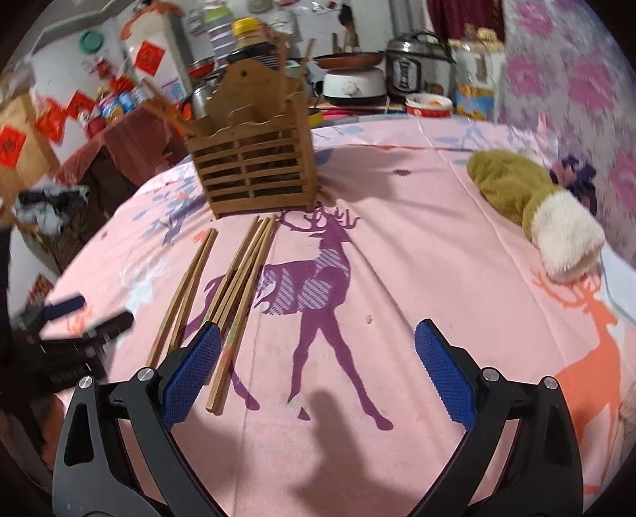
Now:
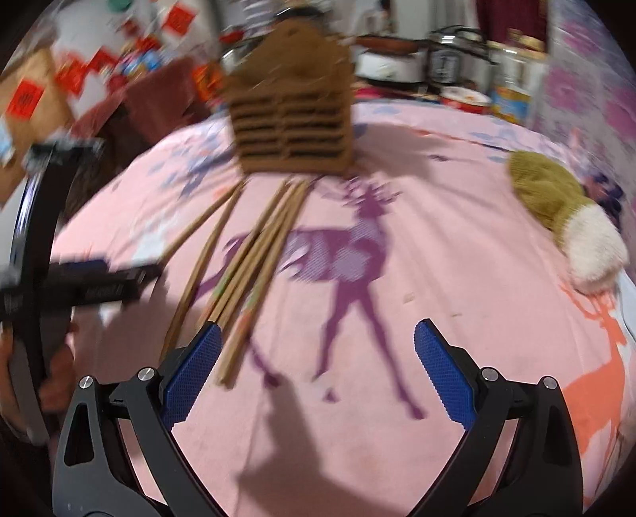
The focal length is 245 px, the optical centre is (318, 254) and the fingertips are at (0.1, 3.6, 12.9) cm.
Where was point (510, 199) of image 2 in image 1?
[477, 201]
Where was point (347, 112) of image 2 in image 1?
[305, 144]
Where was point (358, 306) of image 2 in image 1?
[324, 332]
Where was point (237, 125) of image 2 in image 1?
[203, 172]
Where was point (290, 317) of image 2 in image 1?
[264, 348]
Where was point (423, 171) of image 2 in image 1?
[386, 189]
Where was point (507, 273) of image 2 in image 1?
[473, 279]
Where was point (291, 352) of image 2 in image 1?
[267, 379]
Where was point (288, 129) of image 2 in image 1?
[250, 170]
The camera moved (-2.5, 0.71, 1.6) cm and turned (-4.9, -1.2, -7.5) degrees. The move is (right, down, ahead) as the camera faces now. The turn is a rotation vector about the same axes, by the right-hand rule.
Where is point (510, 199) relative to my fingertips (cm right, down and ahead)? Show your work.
Same point in image 1: (477, 201)
Lens distortion: too large to triangulate
Estimated depth ≈ 21.7 cm
Right of the camera ≈ 22.6 cm
Down from the camera ≈ -6.5 cm
Offset = (right, down, depth) - fingertips = (22.6, -6.5, 21.7) - (0.1, 3.6, 12.9) = (22.5, -10.1, 8.8) cm
Between the fingers? no
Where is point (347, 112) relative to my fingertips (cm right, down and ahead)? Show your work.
Same point in image 1: (305, 144)
Lens distortion: too large to triangulate
Estimated depth ≈ 21.5 cm
Right of the camera ≈ 2.9 cm
Down from the camera ≈ -14.3 cm
Offset = (right, down, depth) - fingertips = (2.9, -14.3, 21.5) - (0.1, 3.6, 12.9) = (2.8, -17.9, 8.6) cm
Between the fingers? no
